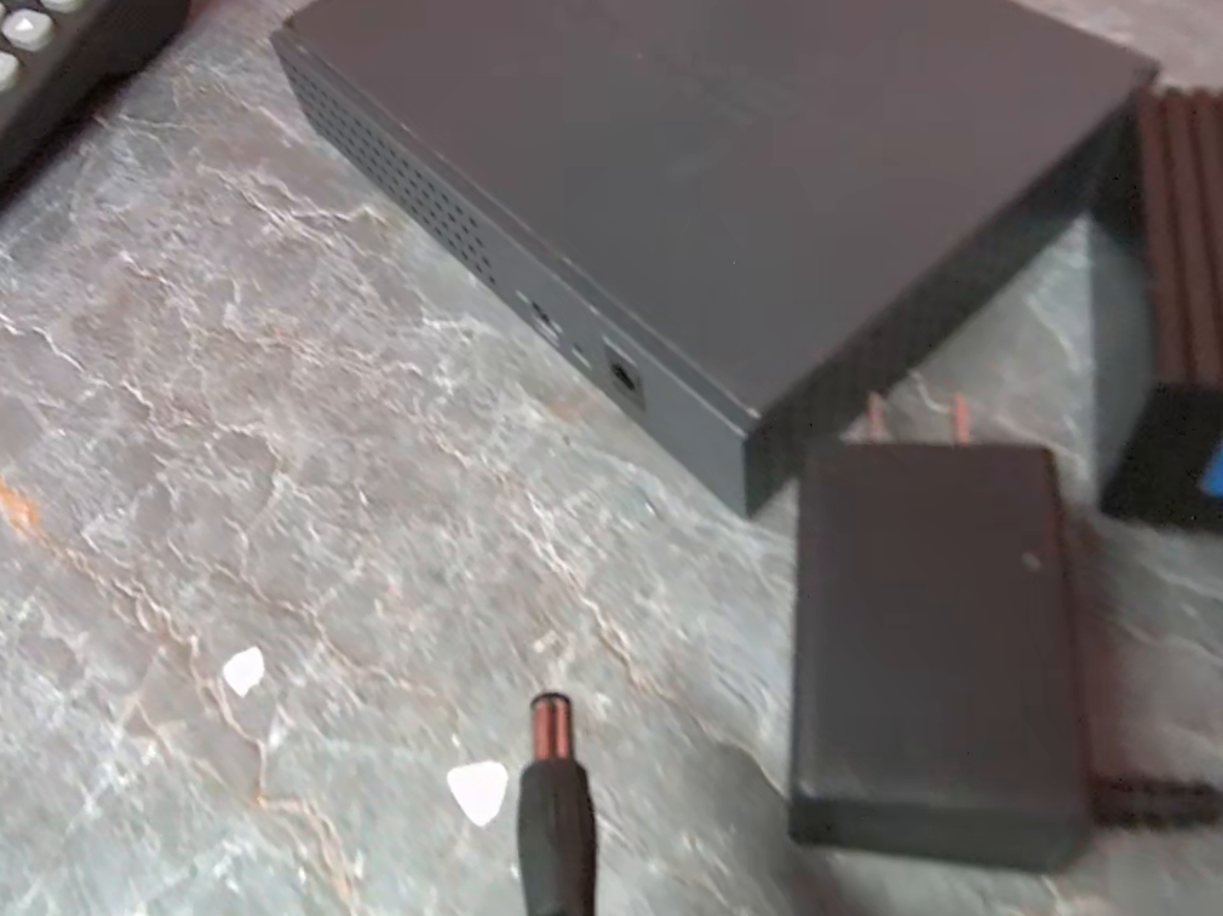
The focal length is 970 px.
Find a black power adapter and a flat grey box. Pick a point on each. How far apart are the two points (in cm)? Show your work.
Black power adapter: pixel (936, 641), depth ≈ 12.1 cm
Flat grey box: pixel (689, 80), depth ≈ 19.3 cm
Gap across the image ≈ 9.3 cm
Depth gap = 19.3 - 12.1 = 7.2 cm
Total distance = √(gap across the image² + depth gap²) = √(9.3² + 7.2²) = 11.8 cm
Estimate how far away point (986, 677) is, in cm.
11.7
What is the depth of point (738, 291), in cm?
16.1
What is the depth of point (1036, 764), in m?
0.112
